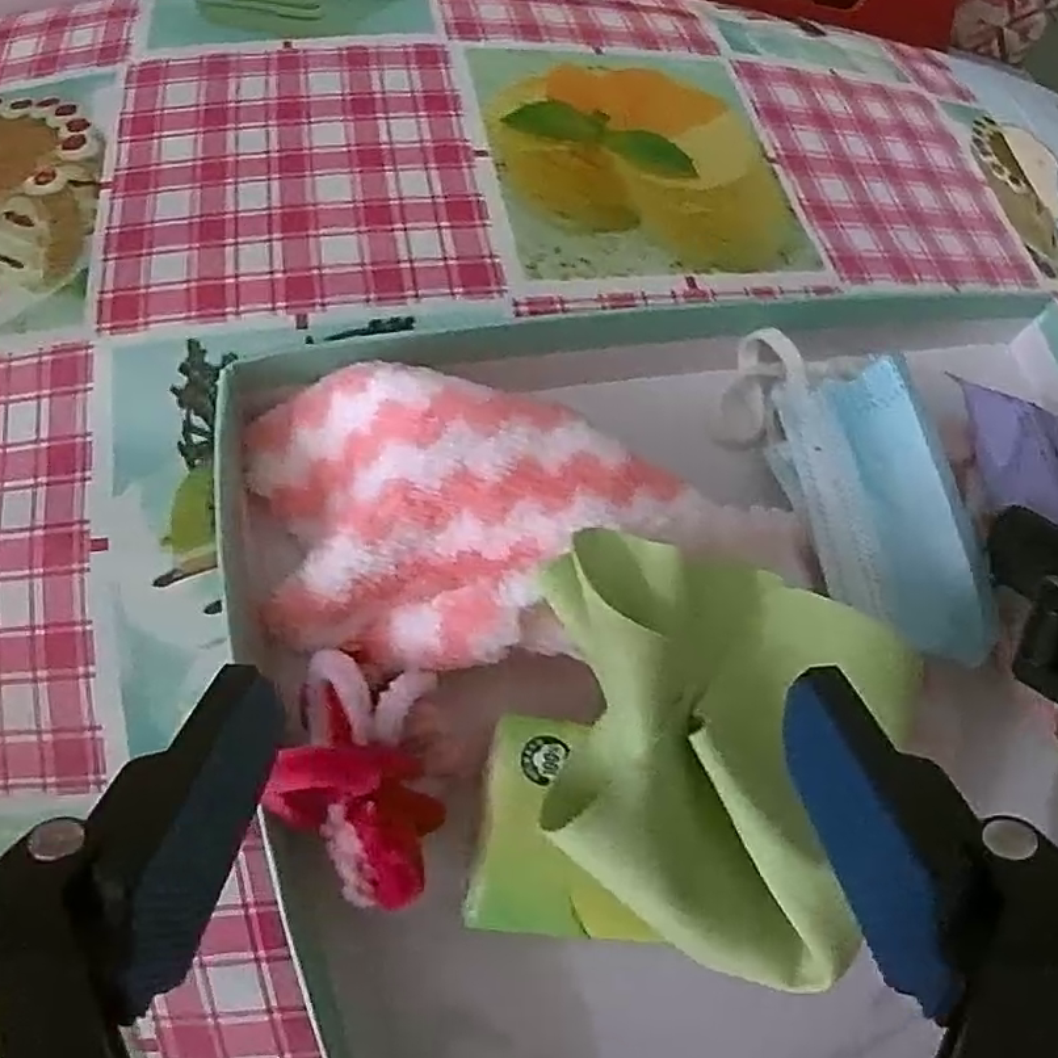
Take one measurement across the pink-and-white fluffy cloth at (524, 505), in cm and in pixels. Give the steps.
Physical size ≈ 5.2 cm
Opposite edges: (512, 395), (541, 651)
Size in the image = √((541 - 512)² + (651 - 395)²) = 258 px
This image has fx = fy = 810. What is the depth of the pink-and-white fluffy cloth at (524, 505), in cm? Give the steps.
Depth = focal length · physical size / size in the image = 810 · 5.2 / 258 = 16.3 cm
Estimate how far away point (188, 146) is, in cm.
23.3
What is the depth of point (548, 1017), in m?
0.150
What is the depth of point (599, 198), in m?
0.255
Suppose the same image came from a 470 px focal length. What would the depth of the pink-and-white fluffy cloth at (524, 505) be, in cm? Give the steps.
Depth = focal length · physical size / size in the image = 470 · 5.2 / 258 = 9.5 cm
